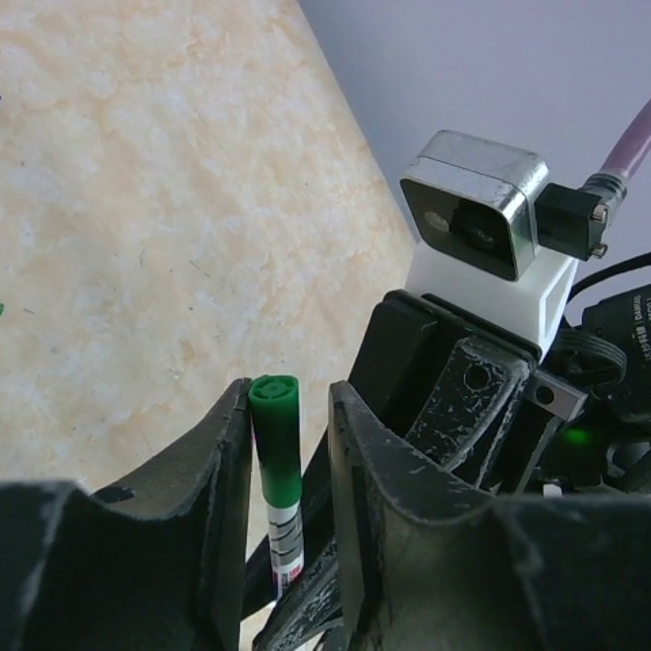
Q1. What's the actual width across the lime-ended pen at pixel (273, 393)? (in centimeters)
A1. Best guess: 1.0 centimetres.

